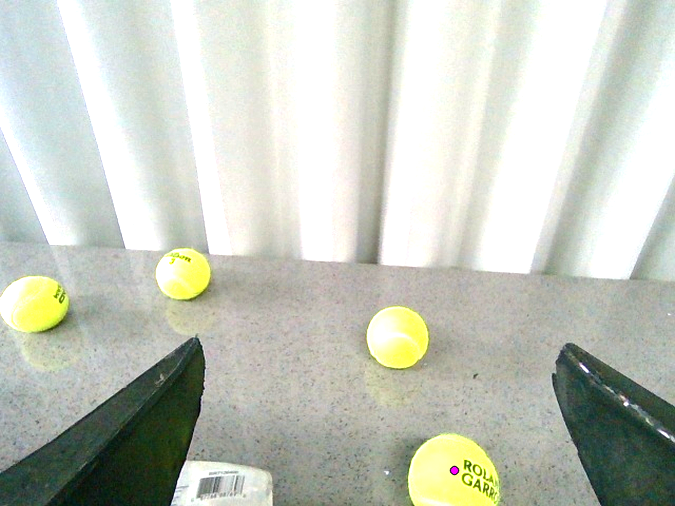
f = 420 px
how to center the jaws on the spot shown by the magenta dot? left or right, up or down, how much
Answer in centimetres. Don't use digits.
seven centimetres right, twenty-one centimetres down
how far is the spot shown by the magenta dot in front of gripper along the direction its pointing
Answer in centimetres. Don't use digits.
eleven centimetres
